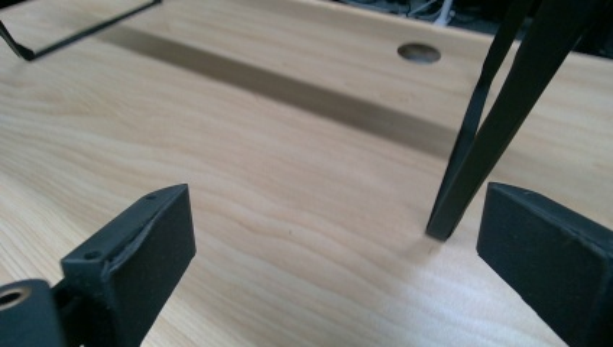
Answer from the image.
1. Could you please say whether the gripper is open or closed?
The gripper is open, with its two fingers spread well apart.
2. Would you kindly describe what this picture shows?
A gripper's two dark fingers are held over a wood-grain desk, with thin black metal supports resting on it, a round hole near the far edge and some cables beyond.
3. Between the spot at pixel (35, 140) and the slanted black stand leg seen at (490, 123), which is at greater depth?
The spot at pixel (35, 140).
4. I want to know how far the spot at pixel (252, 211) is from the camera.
20.8 centimeters.
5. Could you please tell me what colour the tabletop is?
The tabletop is a light, pale wood colour.
